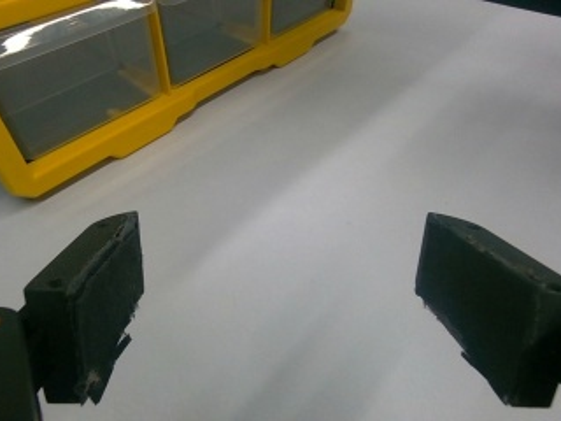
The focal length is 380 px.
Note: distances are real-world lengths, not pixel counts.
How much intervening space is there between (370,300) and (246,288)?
0.071m

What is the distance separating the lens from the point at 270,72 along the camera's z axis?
38.1cm

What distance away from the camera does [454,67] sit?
1.332 ft

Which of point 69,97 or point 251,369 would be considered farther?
point 69,97

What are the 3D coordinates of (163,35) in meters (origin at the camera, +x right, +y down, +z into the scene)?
(-0.085, -0.128, 0.271)

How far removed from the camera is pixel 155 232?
24.3 centimetres

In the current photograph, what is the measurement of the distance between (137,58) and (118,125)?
0.050 m

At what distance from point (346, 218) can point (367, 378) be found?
0.340ft

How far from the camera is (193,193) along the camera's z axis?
0.876ft

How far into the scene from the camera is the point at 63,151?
9.93 inches

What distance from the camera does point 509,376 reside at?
0.074 m

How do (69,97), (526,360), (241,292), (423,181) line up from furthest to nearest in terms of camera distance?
(423,181) > (69,97) > (241,292) > (526,360)

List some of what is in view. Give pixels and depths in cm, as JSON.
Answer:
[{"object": "case", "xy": [93, 149], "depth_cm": 26.3}]

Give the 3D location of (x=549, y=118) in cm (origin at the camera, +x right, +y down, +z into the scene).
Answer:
(23.4, -8.1, 35.3)

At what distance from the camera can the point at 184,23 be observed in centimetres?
28.3

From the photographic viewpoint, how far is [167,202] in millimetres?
260

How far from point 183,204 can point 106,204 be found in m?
0.054

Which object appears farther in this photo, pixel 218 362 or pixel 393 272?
pixel 393 272
